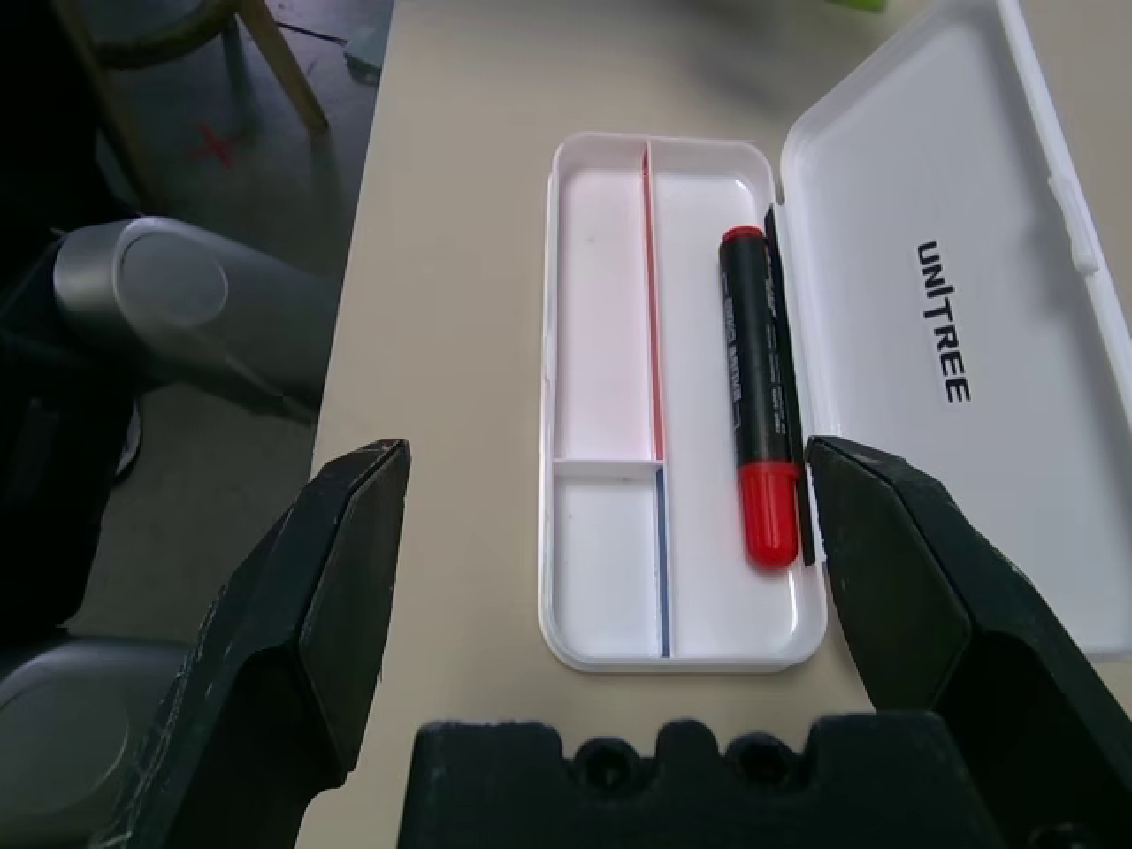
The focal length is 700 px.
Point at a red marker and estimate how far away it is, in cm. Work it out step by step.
Pixel: (750, 416)
Endpoints: (732, 400), (786, 395)
Span in pixels = sqrt((786 - 732)^2 + (400 - 395)^2) = 54 px
Physical span ≈ 1.8 cm
Distance = focal length * physical span / span in pixels = 700 * 1.8 / 54 = 23.3 cm
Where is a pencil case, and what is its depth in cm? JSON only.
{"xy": [963, 374], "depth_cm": 19.5}
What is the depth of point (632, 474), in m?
0.232
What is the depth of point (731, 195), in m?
0.278
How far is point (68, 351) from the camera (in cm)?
36.1
